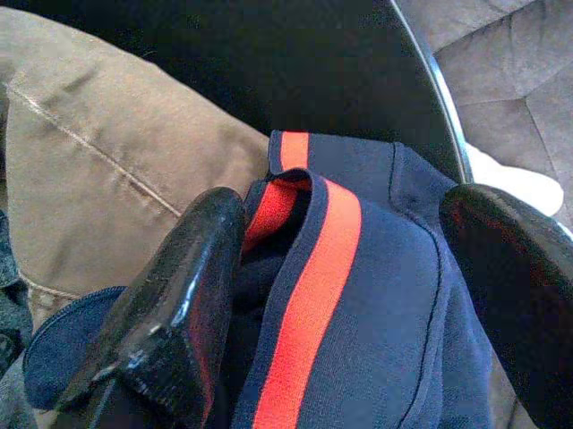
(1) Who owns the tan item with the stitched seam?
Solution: I can't tell from the photo who owns the tan item.
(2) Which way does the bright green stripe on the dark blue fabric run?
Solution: The stripe on the dark blue fabric is orange-red, not green.
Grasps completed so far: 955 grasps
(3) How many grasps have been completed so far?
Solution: So far, 955 grasps have been completed.
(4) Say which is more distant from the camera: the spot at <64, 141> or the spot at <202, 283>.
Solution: the spot at <64, 141>
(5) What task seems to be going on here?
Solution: Picking up or sorting clothes
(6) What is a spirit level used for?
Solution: A spirit level is used to check whether a surface is perfectly horizontal or vertical.
